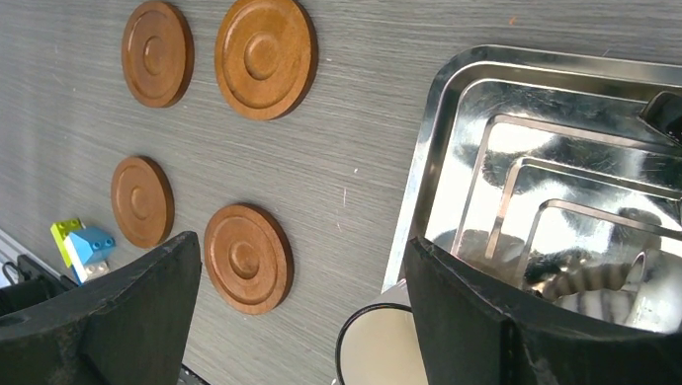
With pixel x=637, y=384 set to zero depth, pixel x=237, y=265 sits at 36.9 centimetres.
In the real scene, pixel x=237, y=265 and pixel x=206, y=376 are separated by 16.2 centimetres, point to point.
Between pixel x=206, y=376 and pixel x=52, y=56, the more distant from the lens is pixel x=52, y=56.
In terms of distance to the camera, between pixel x=162, y=65 and pixel x=662, y=108 the larger belongs to pixel x=162, y=65.
Measured in 3D, the distance from pixel x=637, y=384 to pixel x=162, y=65 is 47.0 centimetres.
The straight-line distance between pixel x=674, y=192 and pixel x=662, y=108 is 8.1 centimetres.
Measured from the camera, pixel x=674, y=192 is 24.6 centimetres away.
